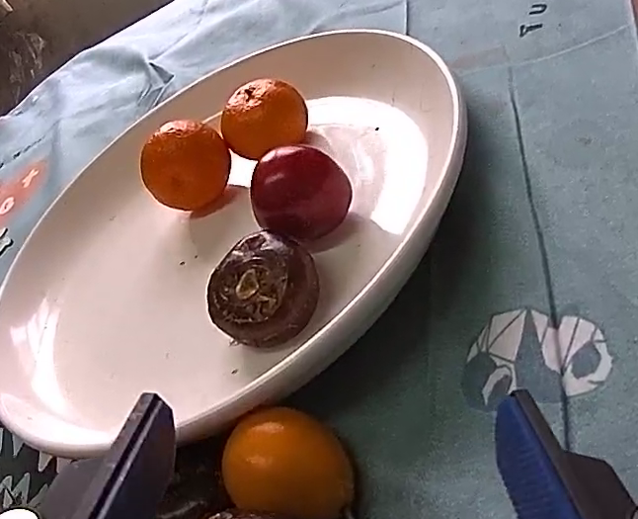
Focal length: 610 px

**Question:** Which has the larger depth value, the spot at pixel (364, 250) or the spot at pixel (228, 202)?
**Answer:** spot at pixel (228, 202)

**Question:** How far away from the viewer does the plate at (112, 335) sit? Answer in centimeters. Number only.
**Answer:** 27.8

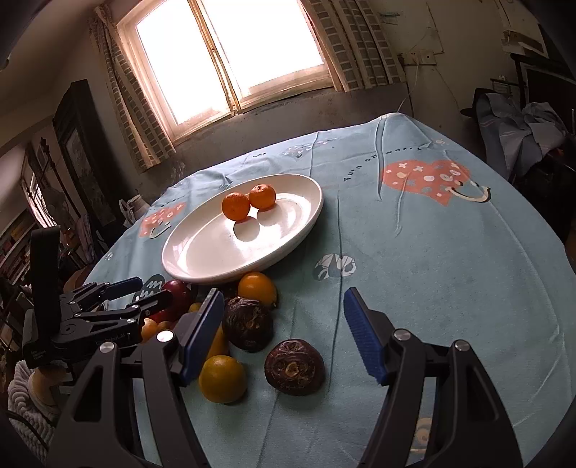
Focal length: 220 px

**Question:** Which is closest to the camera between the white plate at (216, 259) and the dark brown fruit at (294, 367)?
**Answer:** dark brown fruit

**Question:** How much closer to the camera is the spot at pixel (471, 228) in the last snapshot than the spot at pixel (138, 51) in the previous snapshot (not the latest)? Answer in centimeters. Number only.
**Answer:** 40.0

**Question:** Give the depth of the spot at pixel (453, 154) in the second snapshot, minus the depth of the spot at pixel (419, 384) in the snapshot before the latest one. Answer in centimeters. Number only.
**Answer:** 11.3

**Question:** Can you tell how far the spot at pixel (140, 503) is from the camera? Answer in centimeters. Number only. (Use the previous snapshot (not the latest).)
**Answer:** 9.6

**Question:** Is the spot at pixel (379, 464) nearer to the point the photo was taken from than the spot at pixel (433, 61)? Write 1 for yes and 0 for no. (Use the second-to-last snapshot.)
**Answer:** 1

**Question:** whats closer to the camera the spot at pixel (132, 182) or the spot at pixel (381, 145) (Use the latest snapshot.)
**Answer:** spot at pixel (381, 145)

